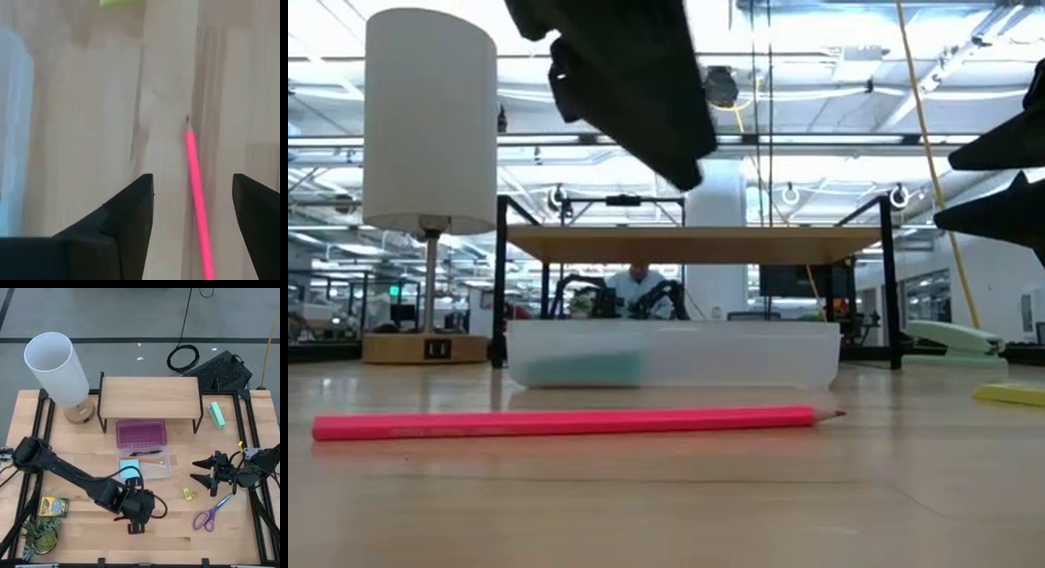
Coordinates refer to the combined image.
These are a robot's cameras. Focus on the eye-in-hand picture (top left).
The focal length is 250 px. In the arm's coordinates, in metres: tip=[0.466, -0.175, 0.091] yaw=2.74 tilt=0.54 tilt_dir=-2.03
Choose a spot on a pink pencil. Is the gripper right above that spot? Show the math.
Pink pencil: at (194, 187)
Going straight down, the gripper lands at: (181, 188)
Gap right in the image ≈ 0.010 m
Gap up in the image ≈ 0.001 m
Image right, in the arm's axes = (cos(yaw), sin(yaw)) = (cos(2.74), sin(2.74)) = (-0.920, 0.391)
Image up, in the arm's axes = (-sin(yaw), cos(yaw)) = (-0.391, -0.920)
Move = gap right × image right + gap up × image up = 0.010 × (-0.920, 0.391) + 0.001 × (-0.391, -0.920) = (-0.010, 0.003) m
Target = tip + move = (0.466, -0.175) + (-0.010, 0.003) = (0.456, -0.172) m
Length of the move = √((-0.010)² + 0.003²) = 0.010 m
Lined up (within 0.02 m)? 0.010 < 0.02, so yes
